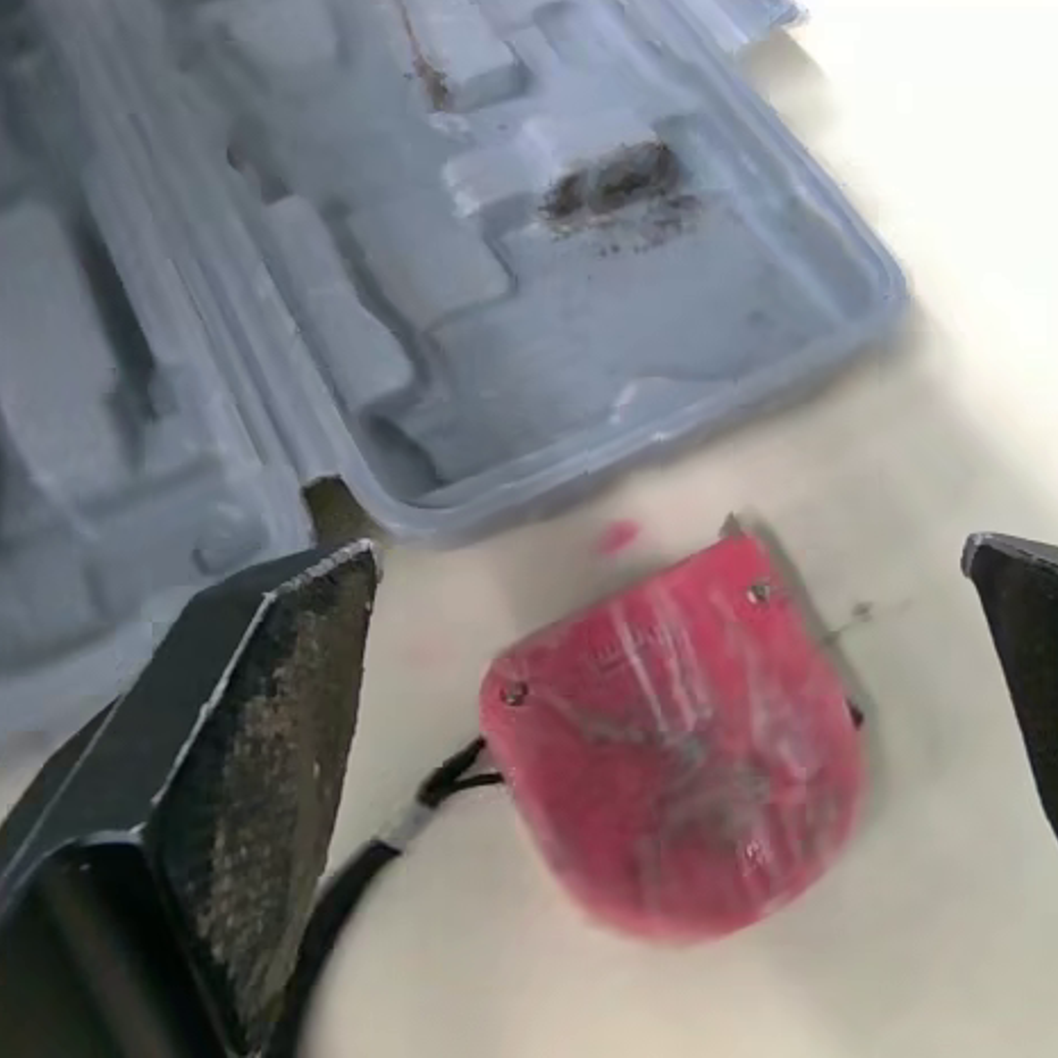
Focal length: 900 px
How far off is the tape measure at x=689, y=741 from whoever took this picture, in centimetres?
15.0 centimetres
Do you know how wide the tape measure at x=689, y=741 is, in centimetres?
5.9 centimetres
